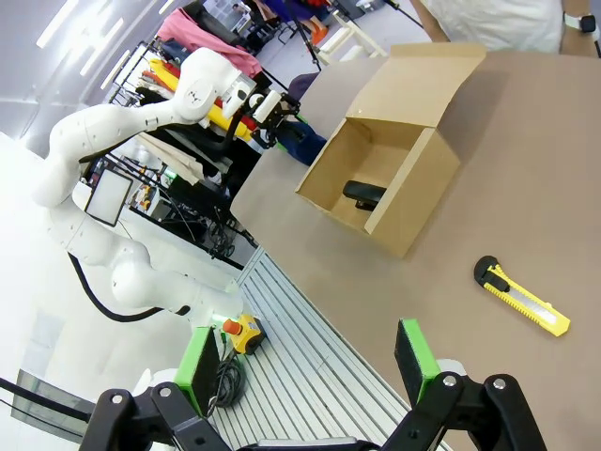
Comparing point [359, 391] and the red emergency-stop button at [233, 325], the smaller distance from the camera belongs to point [359, 391].
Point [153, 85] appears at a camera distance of 66.4 inches.
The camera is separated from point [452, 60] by 19.2 inches.
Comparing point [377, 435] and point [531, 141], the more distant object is point [377, 435].
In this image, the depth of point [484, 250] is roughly 15.5 inches.
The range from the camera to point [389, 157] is 24.4 inches.
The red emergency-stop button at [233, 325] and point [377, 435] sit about 18.9 inches from each other.
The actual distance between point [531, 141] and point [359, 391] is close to 20.4 inches.
